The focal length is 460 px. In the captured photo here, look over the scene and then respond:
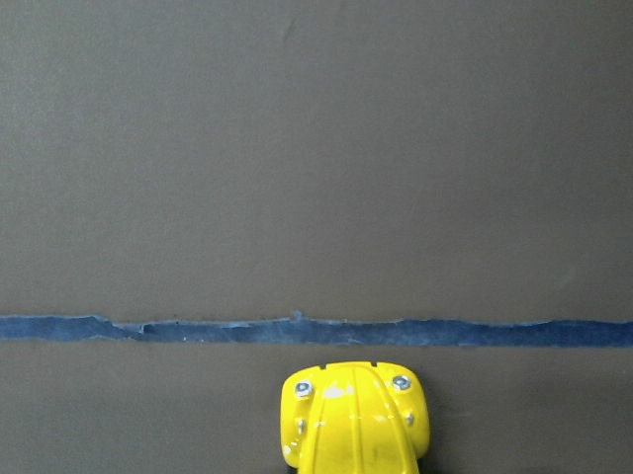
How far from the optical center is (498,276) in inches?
6.54

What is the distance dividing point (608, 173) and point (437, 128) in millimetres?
64

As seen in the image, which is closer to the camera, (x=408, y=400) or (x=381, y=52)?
(x=408, y=400)

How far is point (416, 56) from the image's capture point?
0.544 feet

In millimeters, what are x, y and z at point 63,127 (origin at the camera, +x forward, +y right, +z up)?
(165, -91, 40)

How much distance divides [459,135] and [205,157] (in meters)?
0.09

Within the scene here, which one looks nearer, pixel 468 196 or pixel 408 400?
pixel 408 400

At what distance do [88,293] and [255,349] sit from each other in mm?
63

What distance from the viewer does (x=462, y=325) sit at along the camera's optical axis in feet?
0.55

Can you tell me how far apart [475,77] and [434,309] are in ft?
0.28

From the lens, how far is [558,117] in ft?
0.55

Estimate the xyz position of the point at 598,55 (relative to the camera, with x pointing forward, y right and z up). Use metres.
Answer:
(0.166, 0.102, 0.067)

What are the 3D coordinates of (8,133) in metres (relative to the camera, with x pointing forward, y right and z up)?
(0.165, -0.111, 0.038)

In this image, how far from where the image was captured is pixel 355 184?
16.6cm

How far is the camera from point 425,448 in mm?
147

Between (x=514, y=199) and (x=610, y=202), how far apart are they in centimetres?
3.5

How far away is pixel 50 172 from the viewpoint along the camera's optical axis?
165 mm

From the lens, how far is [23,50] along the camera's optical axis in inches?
6.50

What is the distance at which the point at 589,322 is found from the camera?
166mm

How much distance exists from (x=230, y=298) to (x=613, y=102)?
156 millimetres
